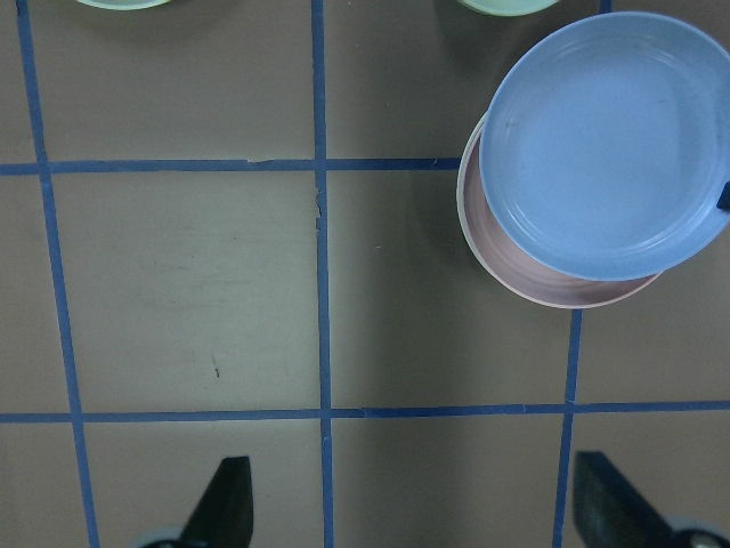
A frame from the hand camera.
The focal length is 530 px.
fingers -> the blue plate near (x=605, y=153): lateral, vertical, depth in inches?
Right: 7.0 inches / up: 4.9 inches / forward: 11.3 inches.
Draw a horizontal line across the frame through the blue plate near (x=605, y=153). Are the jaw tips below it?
Yes.
